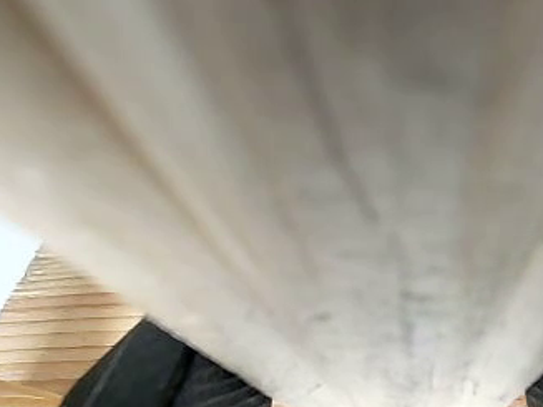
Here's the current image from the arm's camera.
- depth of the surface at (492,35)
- Around 3 cm
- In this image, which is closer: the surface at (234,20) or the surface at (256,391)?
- The surface at (234,20)
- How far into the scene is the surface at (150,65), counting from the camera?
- Around 4 cm
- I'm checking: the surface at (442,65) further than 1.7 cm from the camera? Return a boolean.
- True
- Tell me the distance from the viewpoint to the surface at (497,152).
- Around 4 cm
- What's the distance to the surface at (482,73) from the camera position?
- Around 4 cm
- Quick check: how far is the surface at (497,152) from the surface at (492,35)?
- Around 1 cm
